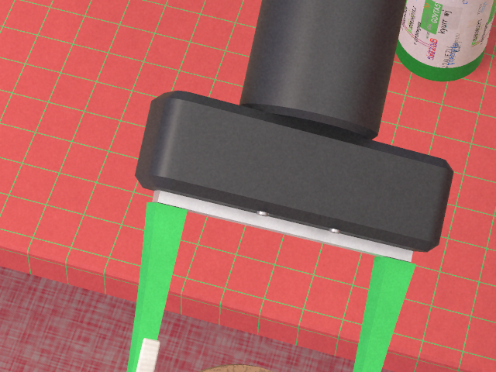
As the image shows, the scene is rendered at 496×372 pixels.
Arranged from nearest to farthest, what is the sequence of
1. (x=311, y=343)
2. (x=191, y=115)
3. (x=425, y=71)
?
(x=191, y=115), (x=311, y=343), (x=425, y=71)

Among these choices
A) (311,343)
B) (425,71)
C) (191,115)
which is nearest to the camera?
(191,115)

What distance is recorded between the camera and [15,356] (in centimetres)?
181.5

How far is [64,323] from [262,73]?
1.196 meters

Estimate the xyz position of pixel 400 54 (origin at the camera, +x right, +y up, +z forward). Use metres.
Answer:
(0.098, 0.085, 1.035)

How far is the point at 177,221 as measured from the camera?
673mm

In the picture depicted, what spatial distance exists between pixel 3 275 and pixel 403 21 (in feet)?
3.160

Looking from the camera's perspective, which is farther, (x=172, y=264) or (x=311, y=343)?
(x=311, y=343)

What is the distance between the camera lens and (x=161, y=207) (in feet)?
2.199

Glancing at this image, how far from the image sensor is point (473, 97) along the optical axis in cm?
102.6

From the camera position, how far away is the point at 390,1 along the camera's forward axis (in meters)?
0.684

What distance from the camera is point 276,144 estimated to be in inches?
26.57

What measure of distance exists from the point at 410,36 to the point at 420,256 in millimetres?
144

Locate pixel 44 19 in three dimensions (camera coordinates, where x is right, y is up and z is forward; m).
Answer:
(-0.133, 0.108, 1.046)

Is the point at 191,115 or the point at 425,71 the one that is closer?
the point at 191,115

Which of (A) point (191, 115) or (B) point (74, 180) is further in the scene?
(B) point (74, 180)

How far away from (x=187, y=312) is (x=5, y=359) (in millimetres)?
890

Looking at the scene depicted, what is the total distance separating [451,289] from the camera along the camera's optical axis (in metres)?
0.951

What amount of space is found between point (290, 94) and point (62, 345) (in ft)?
3.924

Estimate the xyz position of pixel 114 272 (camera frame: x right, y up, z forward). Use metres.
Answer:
(-0.079, -0.051, 0.949)

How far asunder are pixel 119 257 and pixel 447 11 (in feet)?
0.812

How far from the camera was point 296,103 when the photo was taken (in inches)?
26.41

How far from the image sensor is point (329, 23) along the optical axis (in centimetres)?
67.3
